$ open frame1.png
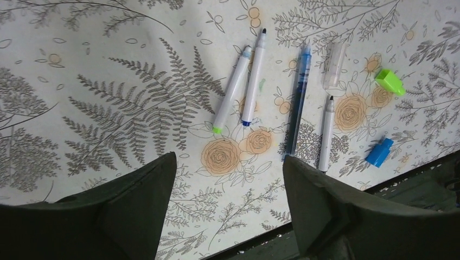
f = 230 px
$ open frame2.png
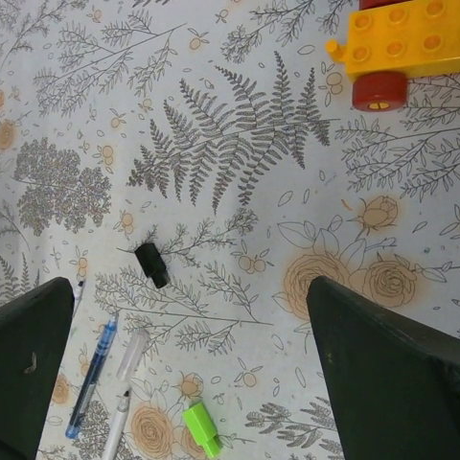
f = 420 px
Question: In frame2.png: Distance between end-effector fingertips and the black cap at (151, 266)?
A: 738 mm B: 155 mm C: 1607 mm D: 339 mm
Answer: B

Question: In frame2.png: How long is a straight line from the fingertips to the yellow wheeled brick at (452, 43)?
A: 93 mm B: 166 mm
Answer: B

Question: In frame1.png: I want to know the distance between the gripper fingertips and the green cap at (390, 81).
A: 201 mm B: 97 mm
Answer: A

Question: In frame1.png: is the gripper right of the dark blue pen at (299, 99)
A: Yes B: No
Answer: B

